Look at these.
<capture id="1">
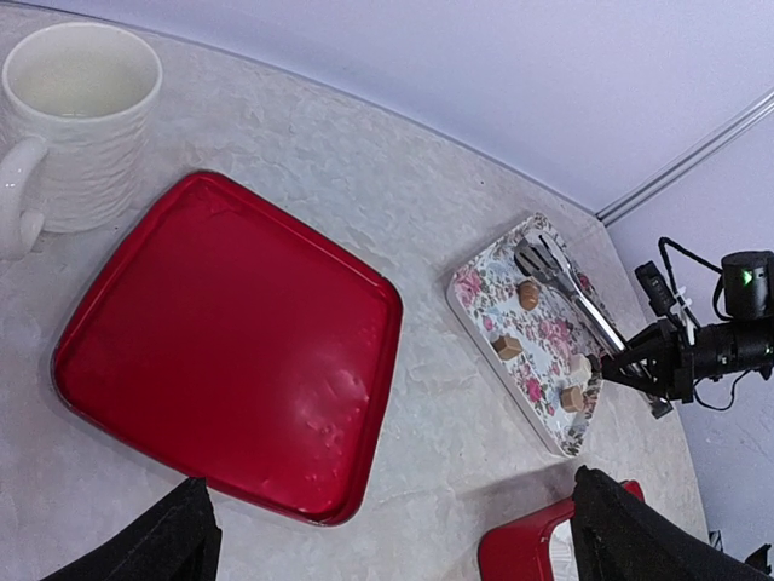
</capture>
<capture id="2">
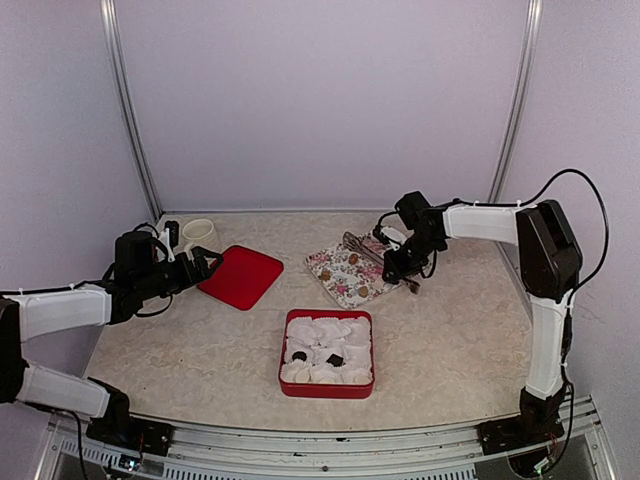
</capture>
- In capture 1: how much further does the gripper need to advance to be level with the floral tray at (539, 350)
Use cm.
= 29.2
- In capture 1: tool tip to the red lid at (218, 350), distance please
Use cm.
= 16.9
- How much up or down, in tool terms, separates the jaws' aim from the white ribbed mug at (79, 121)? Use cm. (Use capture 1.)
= up: 9.1
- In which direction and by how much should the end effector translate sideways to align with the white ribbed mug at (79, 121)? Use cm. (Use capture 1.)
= left: 13.9
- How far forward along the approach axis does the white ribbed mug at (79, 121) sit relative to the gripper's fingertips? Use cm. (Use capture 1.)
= 10.2
